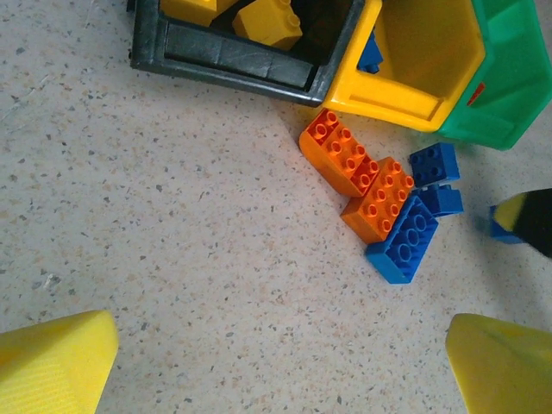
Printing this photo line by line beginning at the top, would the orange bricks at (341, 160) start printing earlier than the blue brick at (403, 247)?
yes
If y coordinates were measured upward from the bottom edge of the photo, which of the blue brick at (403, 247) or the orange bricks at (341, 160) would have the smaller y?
the blue brick
